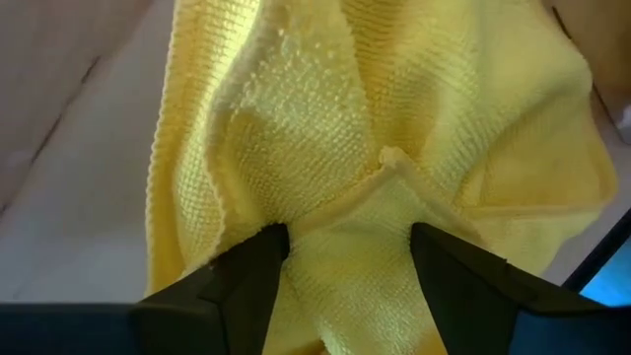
Prompt: What is the current distance between the fingertips and the loose towel located at <326, 129>? Roughly is fine. Write numbers in words.
Response: Forty-one millimetres

